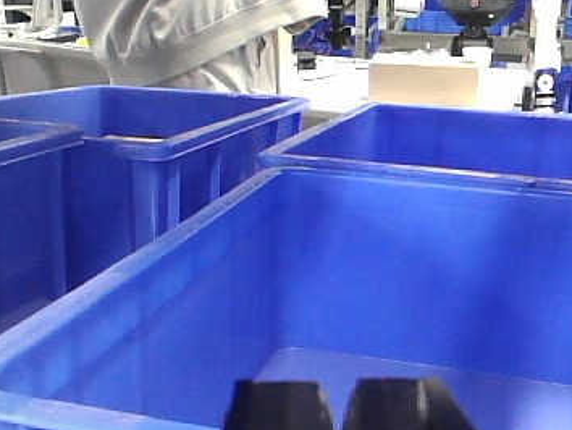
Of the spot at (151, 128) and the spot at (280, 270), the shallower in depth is the spot at (280, 270).
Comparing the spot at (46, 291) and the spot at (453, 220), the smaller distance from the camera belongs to the spot at (453, 220).
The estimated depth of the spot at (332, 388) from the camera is 625 mm.
